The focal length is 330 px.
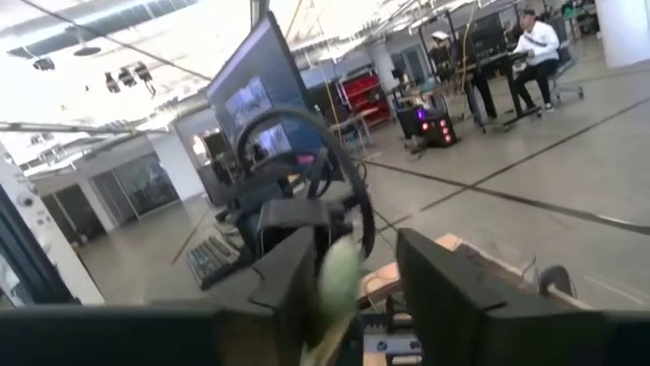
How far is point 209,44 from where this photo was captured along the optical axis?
13.556 ft

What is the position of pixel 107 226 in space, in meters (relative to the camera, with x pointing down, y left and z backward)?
(0.629, 3.262, -4.913)

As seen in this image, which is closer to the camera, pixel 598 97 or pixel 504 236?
pixel 504 236

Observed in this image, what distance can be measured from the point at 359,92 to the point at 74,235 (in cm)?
473.7

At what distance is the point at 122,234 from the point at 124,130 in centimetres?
164.8

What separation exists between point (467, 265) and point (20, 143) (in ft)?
17.881

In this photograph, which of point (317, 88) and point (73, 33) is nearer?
point (73, 33)

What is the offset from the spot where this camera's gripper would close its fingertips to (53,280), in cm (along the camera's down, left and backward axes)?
(13.8, 45.6, -42.8)

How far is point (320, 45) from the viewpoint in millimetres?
5059

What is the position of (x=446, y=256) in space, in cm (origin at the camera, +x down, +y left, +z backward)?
(1.8, -3.0, -8.1)

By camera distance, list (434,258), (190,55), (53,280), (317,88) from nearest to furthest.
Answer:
1. (434,258)
2. (53,280)
3. (190,55)
4. (317,88)

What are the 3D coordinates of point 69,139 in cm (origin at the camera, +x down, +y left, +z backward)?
(-60.6, 350.2, -449.3)

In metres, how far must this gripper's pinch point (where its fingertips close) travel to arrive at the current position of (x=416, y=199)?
3.508

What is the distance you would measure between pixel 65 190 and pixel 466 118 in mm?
6098

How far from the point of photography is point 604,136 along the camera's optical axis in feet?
10.358

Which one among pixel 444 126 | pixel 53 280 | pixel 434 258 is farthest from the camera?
pixel 444 126

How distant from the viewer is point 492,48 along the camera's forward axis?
4.387 meters

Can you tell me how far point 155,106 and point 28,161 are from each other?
5.405 feet

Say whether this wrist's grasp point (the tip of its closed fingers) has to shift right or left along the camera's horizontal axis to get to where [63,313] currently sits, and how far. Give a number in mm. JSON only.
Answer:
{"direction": "left", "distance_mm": 39}

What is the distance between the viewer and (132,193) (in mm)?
4909

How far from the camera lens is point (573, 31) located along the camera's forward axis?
5438mm

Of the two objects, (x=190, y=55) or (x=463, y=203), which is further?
(x=190, y=55)

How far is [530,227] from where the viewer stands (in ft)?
7.607

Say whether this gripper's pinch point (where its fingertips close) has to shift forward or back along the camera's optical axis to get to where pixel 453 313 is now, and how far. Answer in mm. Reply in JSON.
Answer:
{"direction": "back", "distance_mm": 39}

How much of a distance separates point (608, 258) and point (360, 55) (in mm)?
4341

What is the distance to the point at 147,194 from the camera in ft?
16.281

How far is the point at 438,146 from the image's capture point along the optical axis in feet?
16.297
